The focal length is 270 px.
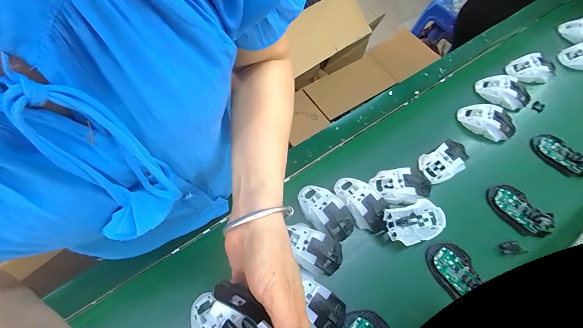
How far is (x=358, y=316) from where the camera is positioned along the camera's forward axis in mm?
430

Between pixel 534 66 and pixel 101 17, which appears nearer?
pixel 101 17

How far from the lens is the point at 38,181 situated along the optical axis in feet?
0.51

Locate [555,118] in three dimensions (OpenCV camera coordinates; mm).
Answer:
(593, -102, 610)

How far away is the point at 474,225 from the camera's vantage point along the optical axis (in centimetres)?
50.1

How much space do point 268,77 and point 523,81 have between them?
0.66m

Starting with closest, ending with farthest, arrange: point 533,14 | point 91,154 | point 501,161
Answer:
1. point 91,154
2. point 501,161
3. point 533,14

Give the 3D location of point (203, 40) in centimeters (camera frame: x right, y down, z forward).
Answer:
(-5.7, -8.0, 17.5)

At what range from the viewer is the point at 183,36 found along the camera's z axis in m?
0.17

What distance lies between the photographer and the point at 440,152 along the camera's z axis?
1.731 ft

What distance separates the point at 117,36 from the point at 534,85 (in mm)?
836

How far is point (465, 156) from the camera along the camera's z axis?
0.54 metres

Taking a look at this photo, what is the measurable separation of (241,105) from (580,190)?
2.284ft

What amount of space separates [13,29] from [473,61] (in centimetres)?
82.7

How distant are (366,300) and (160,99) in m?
0.43

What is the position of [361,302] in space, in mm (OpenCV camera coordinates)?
(115, 226, 443)

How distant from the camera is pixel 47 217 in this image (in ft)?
0.56

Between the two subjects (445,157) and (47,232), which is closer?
(47,232)

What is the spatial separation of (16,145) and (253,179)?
0.490 feet

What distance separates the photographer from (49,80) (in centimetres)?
13.2

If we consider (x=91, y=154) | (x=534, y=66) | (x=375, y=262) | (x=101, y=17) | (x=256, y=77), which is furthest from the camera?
(x=534, y=66)

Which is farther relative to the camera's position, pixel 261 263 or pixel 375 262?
pixel 375 262

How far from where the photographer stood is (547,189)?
1.778 feet
